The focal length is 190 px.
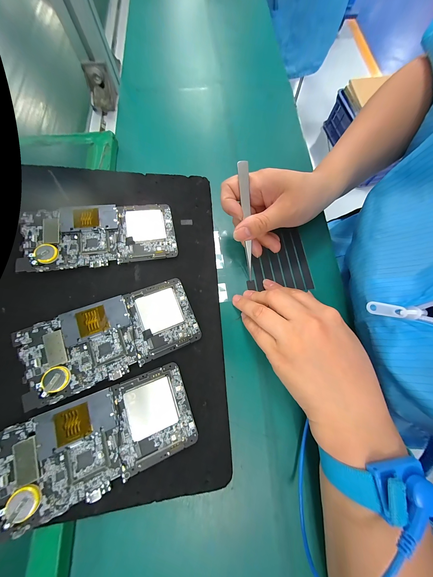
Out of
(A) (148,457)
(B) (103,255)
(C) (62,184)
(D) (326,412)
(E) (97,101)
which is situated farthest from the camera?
(E) (97,101)

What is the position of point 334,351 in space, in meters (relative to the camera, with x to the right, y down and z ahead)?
(0.090, 0.049, 0.143)

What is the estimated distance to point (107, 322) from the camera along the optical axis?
7.21 inches

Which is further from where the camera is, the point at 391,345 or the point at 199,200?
the point at 199,200

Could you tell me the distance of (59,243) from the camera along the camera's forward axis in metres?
0.20

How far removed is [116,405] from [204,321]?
0.11 m

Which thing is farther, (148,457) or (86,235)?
(86,235)

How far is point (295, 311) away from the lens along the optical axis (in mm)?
162

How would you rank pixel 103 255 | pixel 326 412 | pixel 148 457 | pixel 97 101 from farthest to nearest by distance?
pixel 97 101
pixel 103 255
pixel 148 457
pixel 326 412

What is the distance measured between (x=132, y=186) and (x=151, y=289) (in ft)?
0.47

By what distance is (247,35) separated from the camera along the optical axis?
0.38 metres

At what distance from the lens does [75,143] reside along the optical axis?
26.6cm

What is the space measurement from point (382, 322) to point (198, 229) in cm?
20.9

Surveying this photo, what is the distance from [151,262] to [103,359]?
0.362 ft

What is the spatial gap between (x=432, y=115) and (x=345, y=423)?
12.31 inches

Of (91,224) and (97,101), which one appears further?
(97,101)

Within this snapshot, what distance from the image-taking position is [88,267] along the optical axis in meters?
0.20

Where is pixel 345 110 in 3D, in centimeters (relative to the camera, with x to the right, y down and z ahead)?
(75.3, -104.0, 109.2)

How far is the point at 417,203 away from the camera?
178 millimetres

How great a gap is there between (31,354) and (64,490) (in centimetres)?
11.0

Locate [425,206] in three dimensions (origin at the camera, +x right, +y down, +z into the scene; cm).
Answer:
(19.2, -7.5, 17.2)

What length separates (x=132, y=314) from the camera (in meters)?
0.19

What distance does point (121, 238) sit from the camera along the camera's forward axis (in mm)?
214
